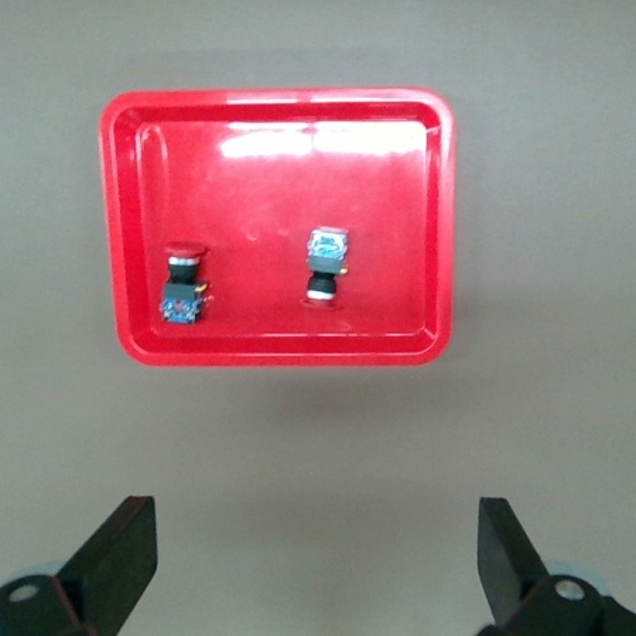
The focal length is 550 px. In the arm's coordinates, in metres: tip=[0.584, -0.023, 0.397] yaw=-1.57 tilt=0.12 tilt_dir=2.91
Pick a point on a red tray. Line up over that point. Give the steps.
Red tray: pixel (265, 185)
Spot straight below the gripper: (354, 282)
Error right in the image ≈ -0.087 m
Error up in the image ≈ 0.099 m
Image right, in the arm's axes = (cos(yaw), sin(yaw)) = (cos(-1.57), sin(-1.57)) = (0.001, -1.000)
Image up, in the arm's axes = (-sin(yaw), cos(yaw)) = (1.000, 0.001)
Move = error right * image right + error up * image up = -0.087 * (0.001, -1.000) + 0.099 * (1.000, 0.001) = (0.099, 0.087) m
New position = tip + move = (0.584, -0.023) + (0.099, 0.087) = (0.683, 0.064) m
Distance to move = sqrt(0.099^2 + 0.087^2) = 0.132 m
Already lined up (within 0.02 m)? 0.132 >= 0.02, so no
